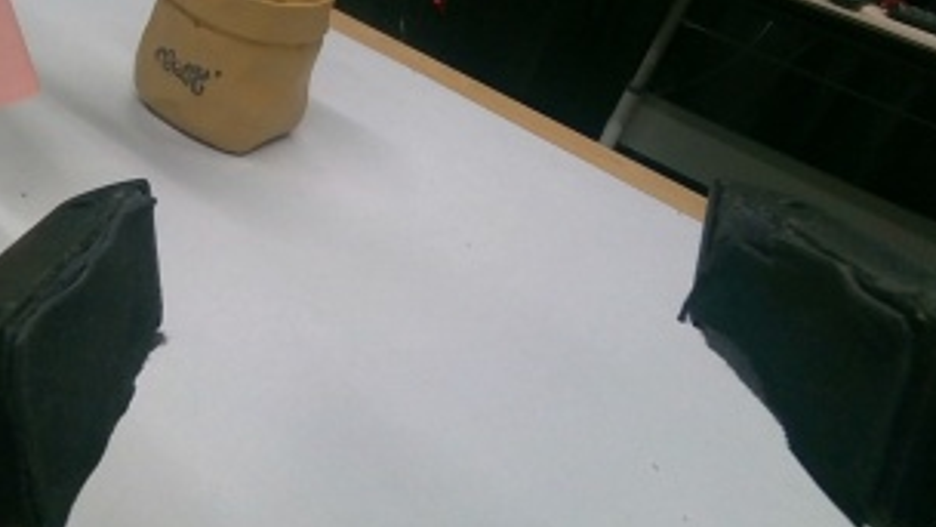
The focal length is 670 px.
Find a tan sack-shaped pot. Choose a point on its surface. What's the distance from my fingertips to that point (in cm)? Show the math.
Where the fingertips would meet: at (424, 208), depth ≈ 11.2 cm
Tan sack-shaped pot: at (238, 23), depth ≈ 28.2 cm
Ahead = object depth - fingertip depth = 28.2 - 11.2 = 17.0 cm
Right of the fingertips ≈ -6.5 cm
Down from the fingertips ≈ -6.8 cm
Distance = √(ahead² + right² + down²) = √(17.0² + (-6.5)² + (-6.8)²) = 19.4 cm
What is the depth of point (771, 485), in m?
0.23
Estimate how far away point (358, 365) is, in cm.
22.6
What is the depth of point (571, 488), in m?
0.21
